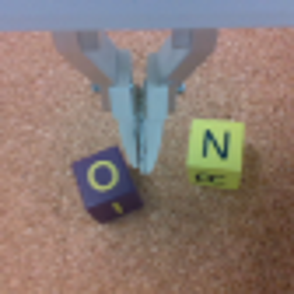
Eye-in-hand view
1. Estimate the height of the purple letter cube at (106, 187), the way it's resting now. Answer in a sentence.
As it sits, the purple letter cube at (106, 187) is 0.034 m tall.
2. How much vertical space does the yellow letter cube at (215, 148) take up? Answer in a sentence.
As it sits, the yellow letter cube at (215, 148) is 0.034 m tall.
